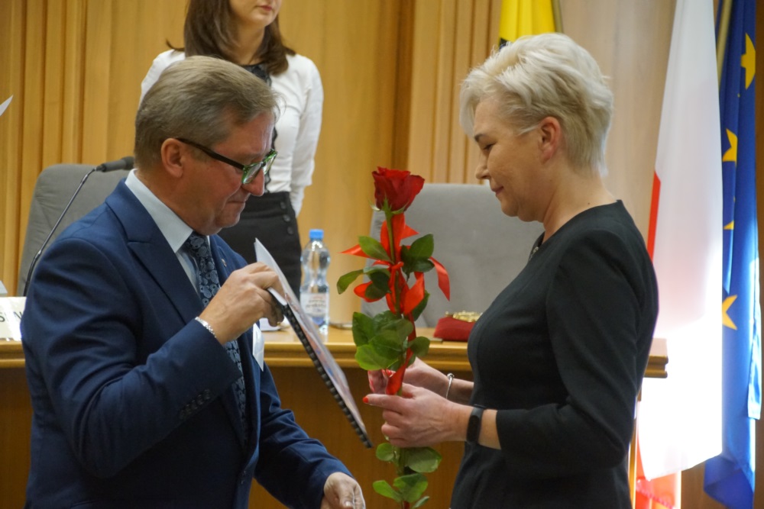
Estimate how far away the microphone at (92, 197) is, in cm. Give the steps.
Edge pixels: (132, 157), (19, 293)
True size parallel to the image plane ~ 39.7 cm
Size in the image = sqrt((132 - 19)**2 + (293 - 157)**2) = 177 px
Focal length ~ 3180 px
Depth = focal length * true size / size in the image = 3180 * 39.7 / 177 = 713.3 cm
